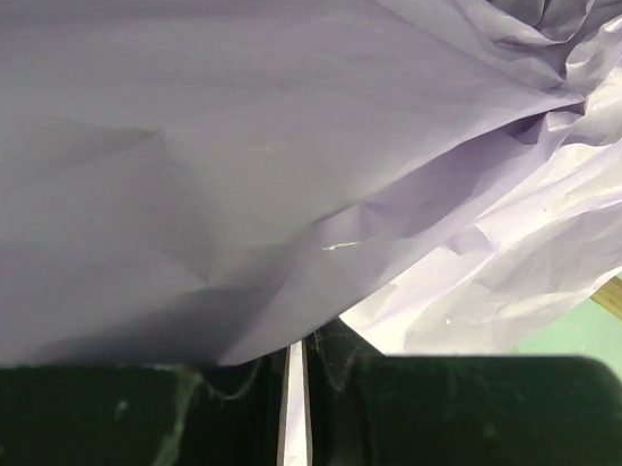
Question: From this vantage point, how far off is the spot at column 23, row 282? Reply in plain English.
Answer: It's about 77 mm away.

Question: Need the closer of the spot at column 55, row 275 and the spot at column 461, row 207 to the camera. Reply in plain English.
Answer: The spot at column 55, row 275, I think.

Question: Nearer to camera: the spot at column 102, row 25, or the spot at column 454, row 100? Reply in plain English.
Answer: The spot at column 102, row 25, I think.

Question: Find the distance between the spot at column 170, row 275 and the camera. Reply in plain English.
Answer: Looks like 82 mm.

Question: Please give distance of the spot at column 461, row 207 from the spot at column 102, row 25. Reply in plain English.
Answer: Somewhere around 92 mm.

